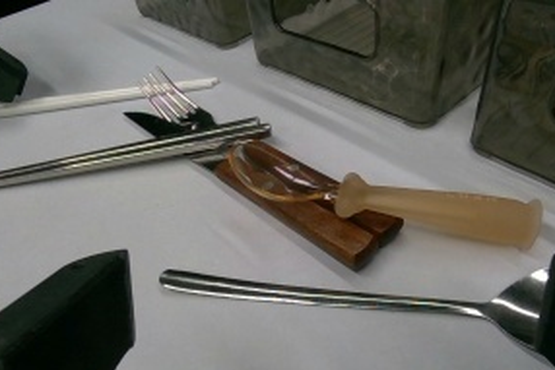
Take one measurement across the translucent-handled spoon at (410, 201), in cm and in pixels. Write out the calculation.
Actual size ~ 13.6 cm
Endpoints: (231, 164), (539, 229)
Apparent size = sqrt((539 - 231)**2 + (229 - 164)**2) = 315 px
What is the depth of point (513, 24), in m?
0.165
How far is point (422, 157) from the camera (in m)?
0.214
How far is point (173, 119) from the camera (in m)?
0.270
